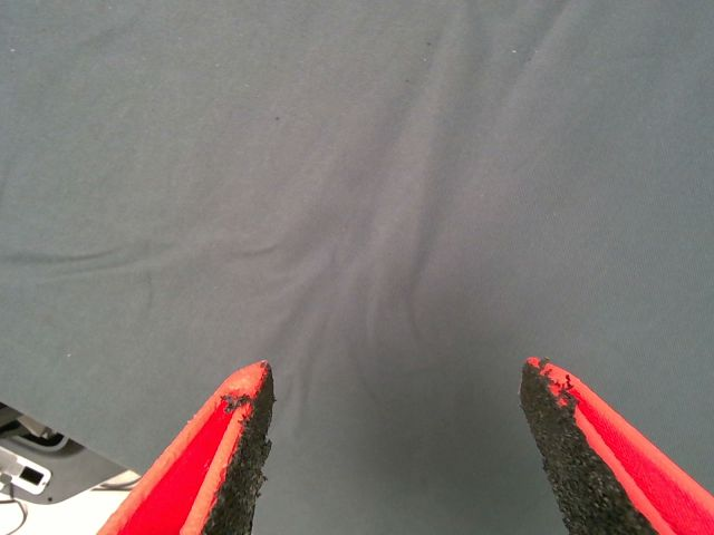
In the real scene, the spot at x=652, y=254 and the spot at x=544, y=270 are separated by 53 millimetres, point to point.
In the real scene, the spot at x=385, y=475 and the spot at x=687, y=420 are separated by 159 millimetres, point to point.
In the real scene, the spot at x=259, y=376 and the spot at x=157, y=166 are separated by 142 millimetres, point to point.
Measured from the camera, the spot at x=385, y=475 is 220 millimetres away.
